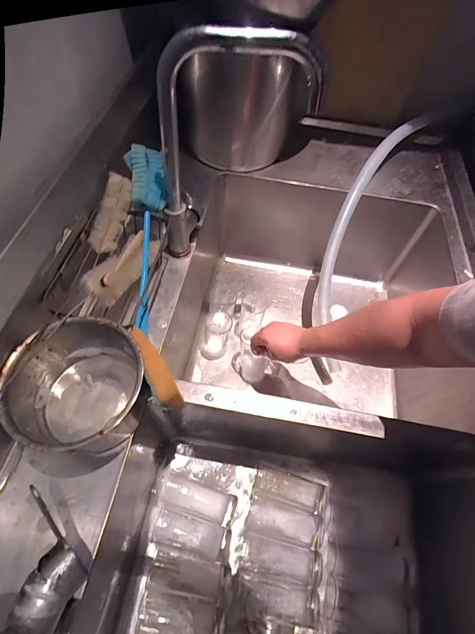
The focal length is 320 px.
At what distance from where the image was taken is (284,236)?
0.99 meters

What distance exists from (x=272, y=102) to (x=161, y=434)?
83.1 centimetres

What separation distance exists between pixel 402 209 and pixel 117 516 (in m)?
0.90

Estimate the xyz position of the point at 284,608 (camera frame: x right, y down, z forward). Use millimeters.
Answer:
(81, 506, 561)

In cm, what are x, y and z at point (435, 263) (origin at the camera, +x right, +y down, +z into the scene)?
(53.5, -14.5, 87.5)

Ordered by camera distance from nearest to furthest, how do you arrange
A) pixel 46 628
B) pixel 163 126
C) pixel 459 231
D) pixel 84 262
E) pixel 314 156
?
pixel 46 628, pixel 163 126, pixel 84 262, pixel 459 231, pixel 314 156

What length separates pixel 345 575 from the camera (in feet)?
1.94

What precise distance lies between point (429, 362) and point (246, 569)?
1.647 ft

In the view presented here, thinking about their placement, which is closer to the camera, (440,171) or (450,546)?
(450,546)

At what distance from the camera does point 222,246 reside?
1.06 meters

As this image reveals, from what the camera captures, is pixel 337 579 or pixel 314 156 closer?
pixel 337 579

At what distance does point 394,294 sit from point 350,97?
545 millimetres

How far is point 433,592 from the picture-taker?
0.60 m

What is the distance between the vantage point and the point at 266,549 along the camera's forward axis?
602 mm

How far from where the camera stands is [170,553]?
0.58 meters

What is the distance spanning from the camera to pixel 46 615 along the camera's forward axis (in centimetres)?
29.3

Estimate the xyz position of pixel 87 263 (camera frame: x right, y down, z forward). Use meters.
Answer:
(-0.232, -0.082, 0.501)

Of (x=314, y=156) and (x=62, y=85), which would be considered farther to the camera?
(x=314, y=156)

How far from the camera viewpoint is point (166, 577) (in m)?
0.57

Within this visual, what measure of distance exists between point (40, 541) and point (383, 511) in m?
0.57

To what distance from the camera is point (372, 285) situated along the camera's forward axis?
0.96 meters

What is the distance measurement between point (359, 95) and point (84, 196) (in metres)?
0.57

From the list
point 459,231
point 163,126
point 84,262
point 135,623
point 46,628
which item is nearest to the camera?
point 46,628
